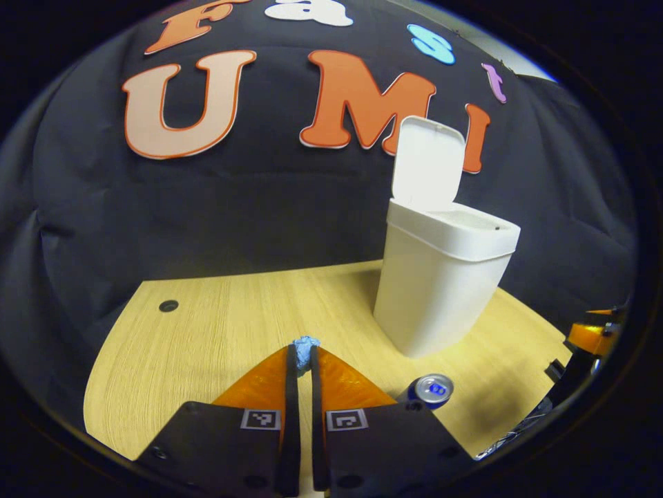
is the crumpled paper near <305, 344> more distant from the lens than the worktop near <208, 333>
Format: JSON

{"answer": false}

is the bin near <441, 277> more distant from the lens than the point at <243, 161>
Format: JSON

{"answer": false}

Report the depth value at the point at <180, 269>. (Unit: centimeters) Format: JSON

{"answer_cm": 52.9}

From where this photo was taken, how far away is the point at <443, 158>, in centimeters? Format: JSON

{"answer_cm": 37.7}

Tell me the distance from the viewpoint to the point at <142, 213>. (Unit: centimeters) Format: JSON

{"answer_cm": 39.5}

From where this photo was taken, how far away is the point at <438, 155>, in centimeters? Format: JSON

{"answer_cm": 37.2}

